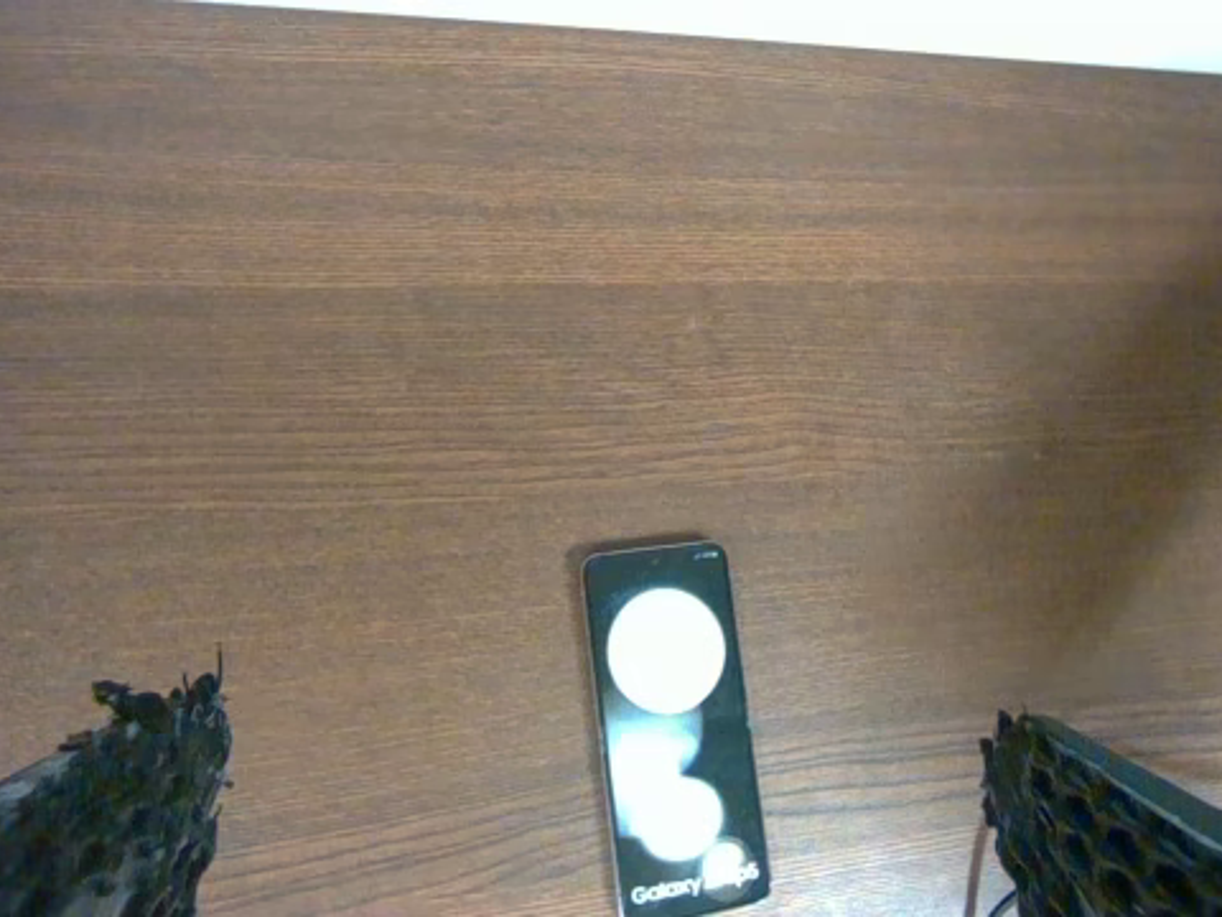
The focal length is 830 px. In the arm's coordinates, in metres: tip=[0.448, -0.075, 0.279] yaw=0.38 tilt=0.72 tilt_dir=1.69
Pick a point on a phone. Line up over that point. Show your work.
Phone: pixel (668, 678)
Spot straight below the gripper: (480, 680)
Error right in the picture ≈ 0.085 m
Error up in the picture ≈ 0.000 m
Picture right, in the arm's axes = (cos(yaw), sin(yaw)) = (cos(0.38), sin(0.38)) = (0.929, 0.371)
Picture up, in the arm's axes = (-sin(yaw), cos(yaw)) = (-0.371, 0.929)
Move = error right × picture right + error up × picture up = 0.085 × (0.929, 0.371) + 0.000 × (-0.371, 0.929) = (0.079, 0.032) m
Goal = tip + move = (0.448, -0.075) + (0.079, 0.032) = (0.527, -0.043) m
Distance to move = √(0.079² + 0.032²) = 0.085 m
Lined up to begin with (within 0.02 m)? 0.085 ≥ 0.02, so no
